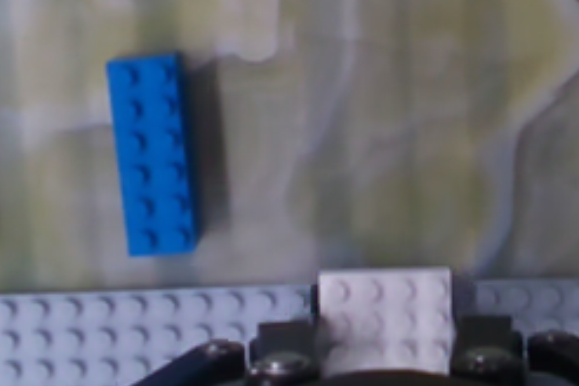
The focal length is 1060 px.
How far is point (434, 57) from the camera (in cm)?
26.1
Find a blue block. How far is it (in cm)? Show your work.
Pixel: (158, 194)
Opposite edges: (142, 56), (166, 253)
Size in pixels = sqrt((166 - 142)^2 + (253 - 56)^2) = 198 px
Physical size: about 4.8 cm
Distance = focal length * physical size / size in pixels = 1060 * 4.8 / 198 = 25.7 cm
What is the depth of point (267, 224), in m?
0.27
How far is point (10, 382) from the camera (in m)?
0.27
